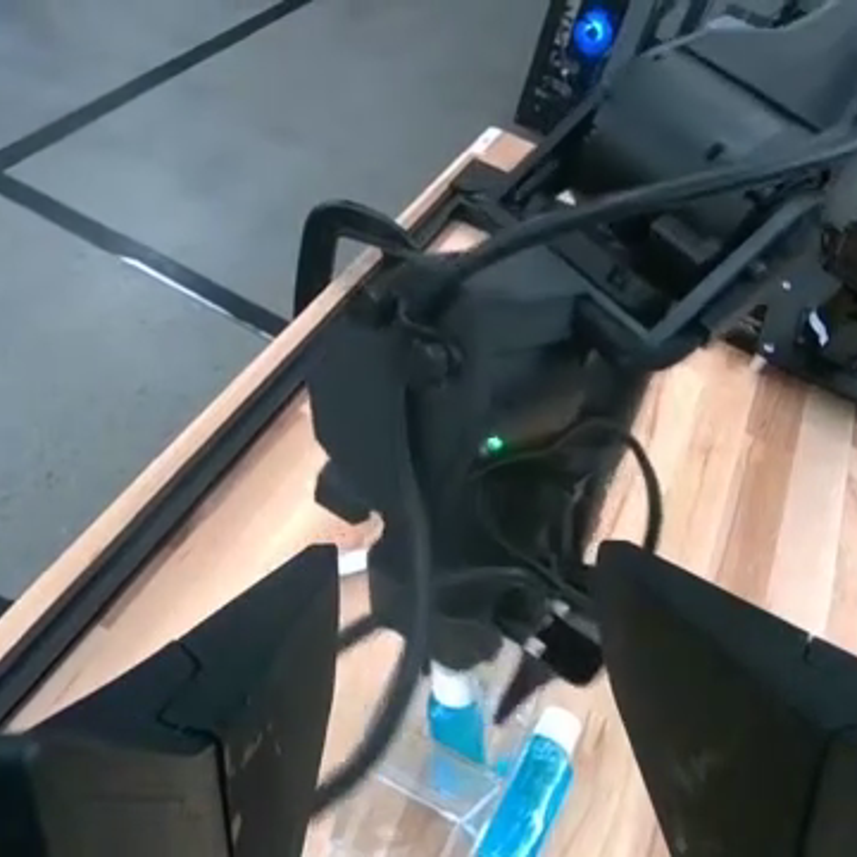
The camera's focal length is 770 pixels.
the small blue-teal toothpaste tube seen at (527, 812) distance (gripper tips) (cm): 34.0
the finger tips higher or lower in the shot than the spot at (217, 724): higher
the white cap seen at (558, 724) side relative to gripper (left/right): right
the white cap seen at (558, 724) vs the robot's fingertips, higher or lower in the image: lower
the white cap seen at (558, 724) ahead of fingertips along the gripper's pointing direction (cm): 25.3
